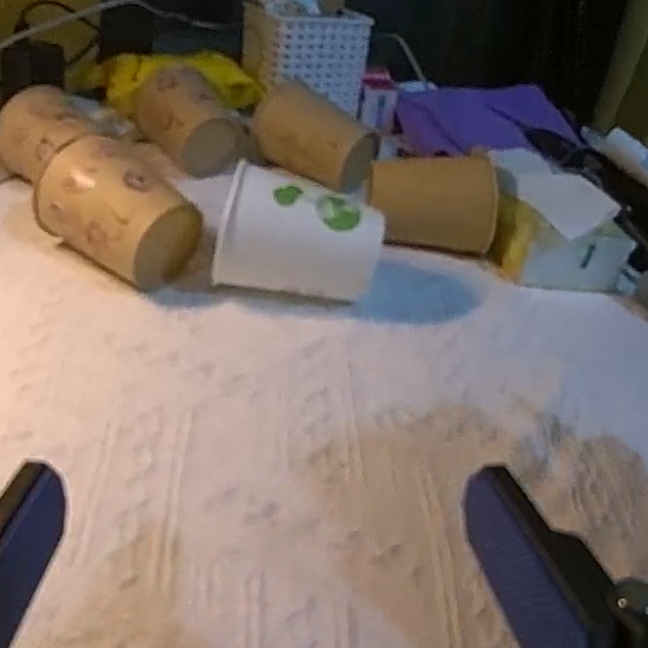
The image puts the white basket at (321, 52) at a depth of 511 mm.
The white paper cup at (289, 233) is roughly 60 mm across.
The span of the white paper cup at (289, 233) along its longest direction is 84 mm.
